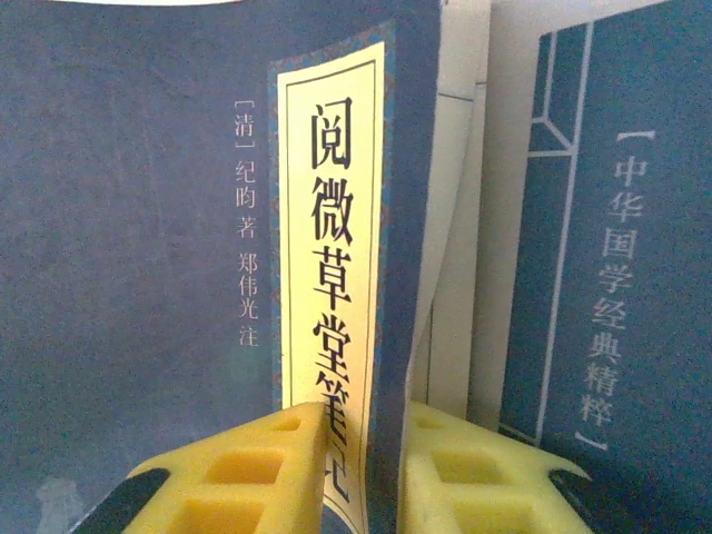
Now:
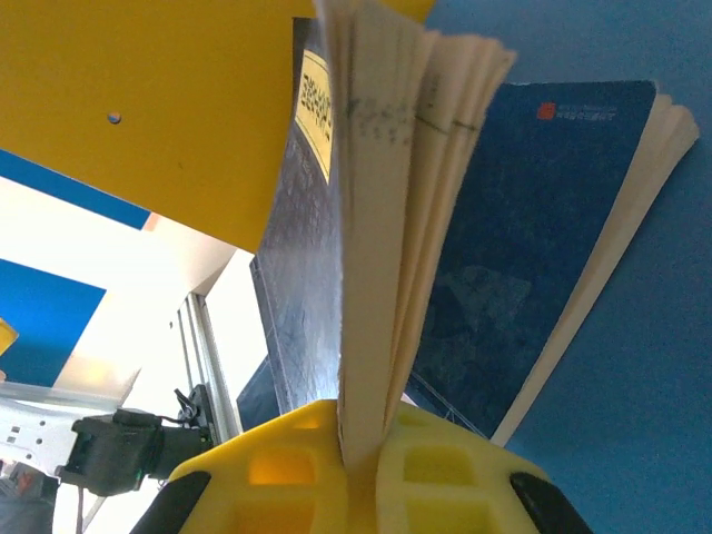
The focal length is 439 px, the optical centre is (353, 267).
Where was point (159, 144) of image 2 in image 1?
out of view
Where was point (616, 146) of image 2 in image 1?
out of view
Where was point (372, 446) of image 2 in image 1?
on the gripper
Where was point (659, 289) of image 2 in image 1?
out of view
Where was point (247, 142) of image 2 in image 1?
out of view
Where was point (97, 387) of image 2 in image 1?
out of view
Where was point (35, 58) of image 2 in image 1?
out of view
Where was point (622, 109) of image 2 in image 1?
out of view
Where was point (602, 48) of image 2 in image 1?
out of view
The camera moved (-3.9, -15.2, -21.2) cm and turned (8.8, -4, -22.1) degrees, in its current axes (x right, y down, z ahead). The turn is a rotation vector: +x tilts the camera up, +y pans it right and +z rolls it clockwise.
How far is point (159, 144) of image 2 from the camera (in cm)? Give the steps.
Match in image 1: out of view, so can't triangulate
Estimated depth ≈ 22.6 cm
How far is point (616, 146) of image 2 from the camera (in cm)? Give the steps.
Match in image 1: out of view, so can't triangulate
Estimated depth ≈ 12.8 cm
